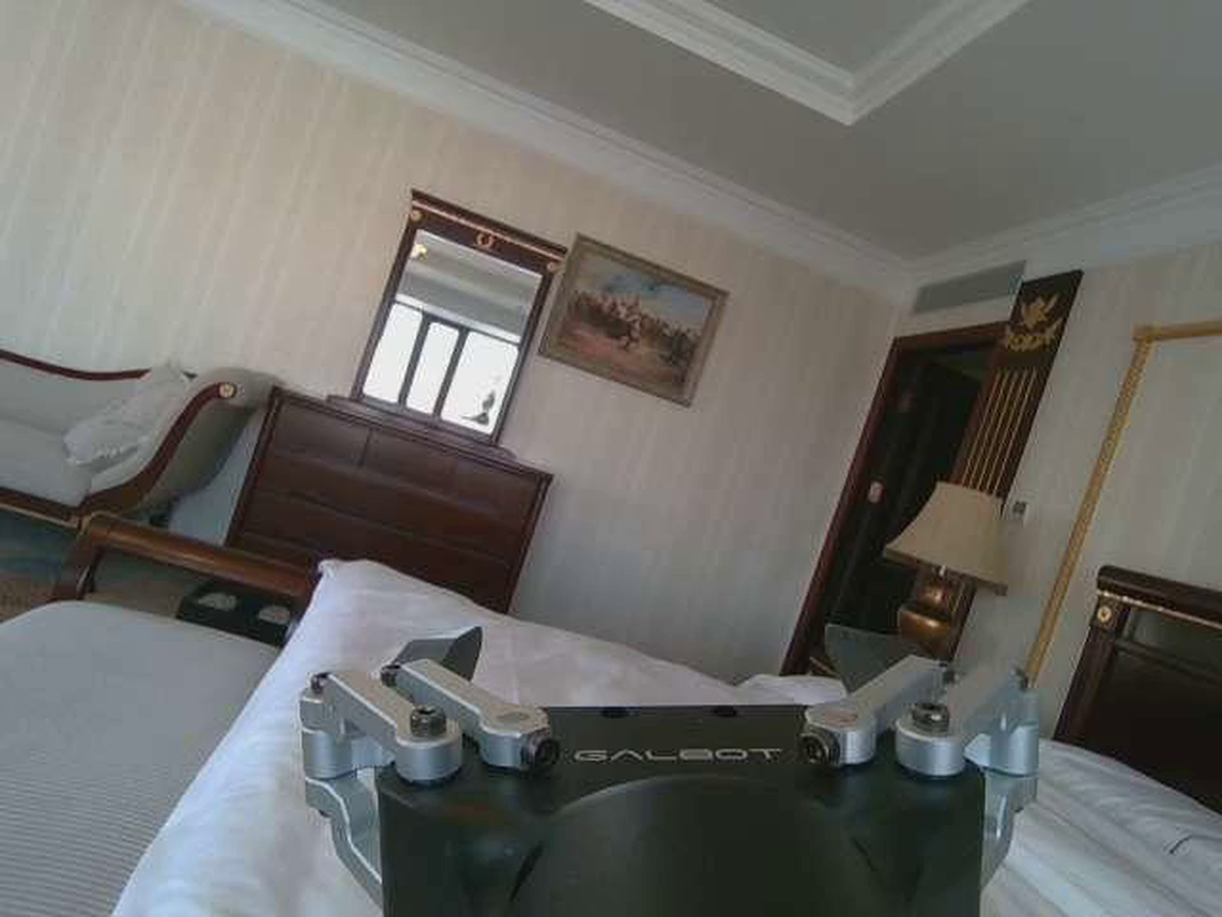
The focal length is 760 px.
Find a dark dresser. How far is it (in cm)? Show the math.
Position in the image: (346, 482)
Edges: (252, 462), (527, 547)
Apparent span = √((527 - 252)² + (547 - 462)²) = 288 px
True span ≈ 113.3 cm
Distance = focal length × true span / apparent span = 760 × 113.3 / 288 = 299.0 cm
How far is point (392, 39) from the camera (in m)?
3.249
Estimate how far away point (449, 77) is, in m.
3.358
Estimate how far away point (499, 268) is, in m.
3.487
